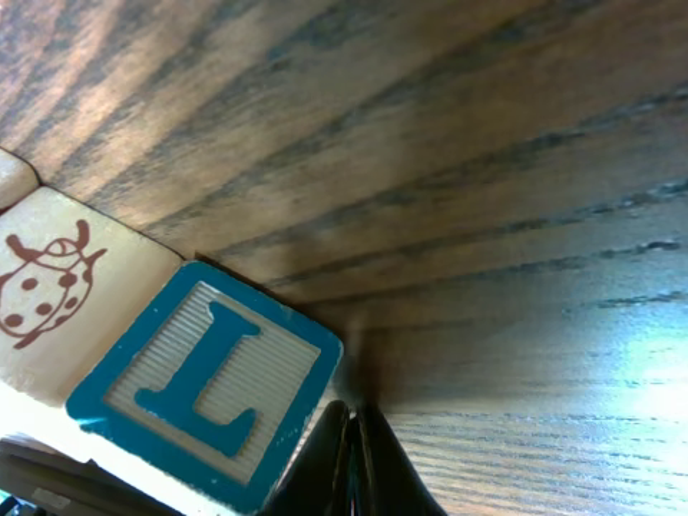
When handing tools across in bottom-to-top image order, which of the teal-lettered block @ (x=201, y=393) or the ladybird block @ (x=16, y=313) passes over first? the teal-lettered block
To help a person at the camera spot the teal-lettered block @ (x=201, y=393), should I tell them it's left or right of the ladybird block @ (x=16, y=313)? right
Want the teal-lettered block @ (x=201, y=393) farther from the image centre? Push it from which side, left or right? right
